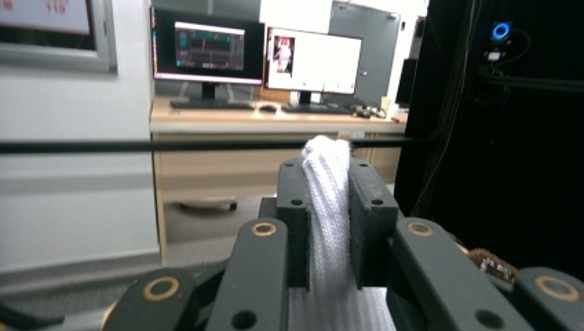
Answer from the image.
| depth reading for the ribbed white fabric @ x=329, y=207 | 0.09m. |
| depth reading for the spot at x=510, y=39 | 1.36m. |
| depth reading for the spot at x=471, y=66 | 1.41m. |
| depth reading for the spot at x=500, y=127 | 1.43m. |
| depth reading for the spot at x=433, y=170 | 1.56m. |
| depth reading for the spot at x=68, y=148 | 0.96m. |
